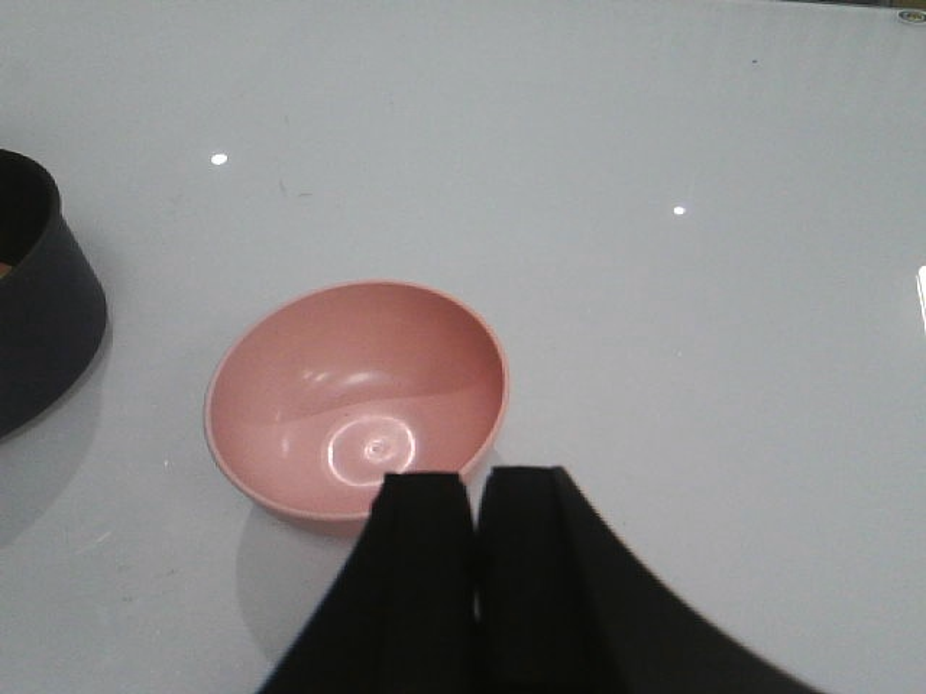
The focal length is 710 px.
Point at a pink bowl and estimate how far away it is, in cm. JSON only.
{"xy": [355, 396], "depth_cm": 36.8}
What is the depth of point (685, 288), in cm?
43.8
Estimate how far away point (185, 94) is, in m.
0.631
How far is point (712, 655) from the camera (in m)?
0.069
